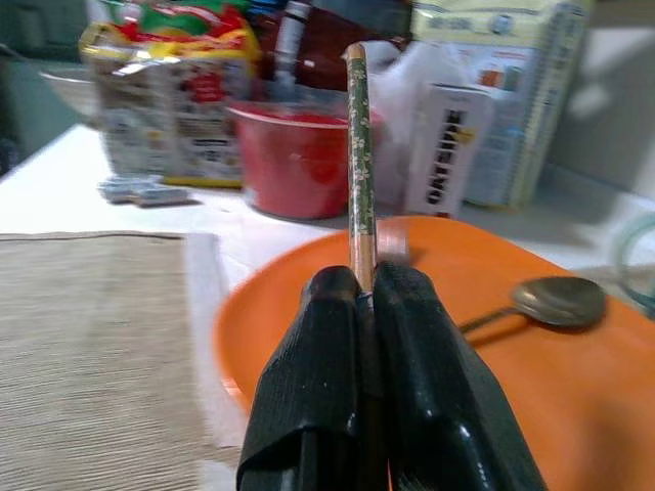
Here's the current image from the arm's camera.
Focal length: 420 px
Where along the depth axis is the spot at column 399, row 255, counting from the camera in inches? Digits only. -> 10.8
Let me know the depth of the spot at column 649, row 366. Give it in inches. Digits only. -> 7.8
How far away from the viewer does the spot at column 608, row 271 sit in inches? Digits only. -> 11.5
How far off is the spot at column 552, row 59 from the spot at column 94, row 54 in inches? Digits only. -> 15.4
